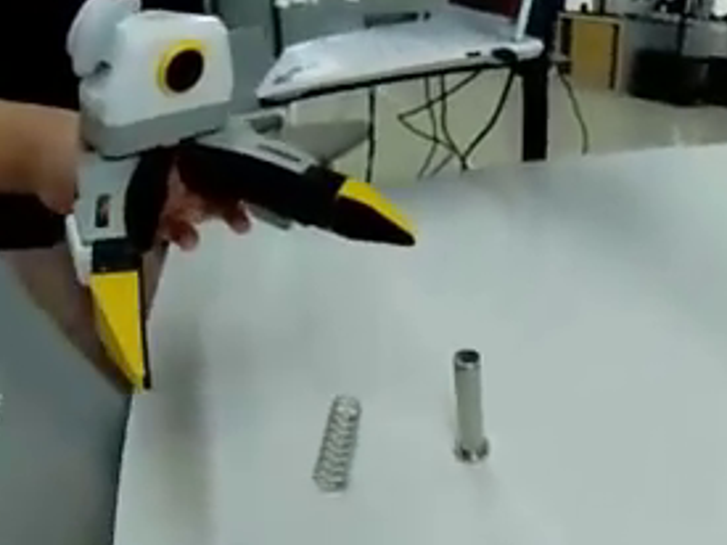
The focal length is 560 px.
Say the depth of pixel <514, 199>. Use meters. Return JSON.
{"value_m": 0.542}
closer to camera: pixel <619, 429> or pixel <495, 326>? Return JSON.
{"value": "pixel <619, 429>"}
In this picture, how far from the camera is pixel <244, 509>? Use meters. Return JSON.
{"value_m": 0.246}
Distance from camera to pixel <241, 14> minus distance to pixel <448, 369>: what is it? Use meters. Return JSON.
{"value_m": 4.628}
depth from camera for pixel <466, 3>
Use meters. Return JSON.
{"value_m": 0.641}
How distant is pixel <619, 429> from pixel <241, 14>? Use meters. Return JSON.
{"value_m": 5.522}
Could you tell me how far apart pixel <514, 199> and pixel <466, 3> really are? Use meters. Return JSON.
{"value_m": 0.285}
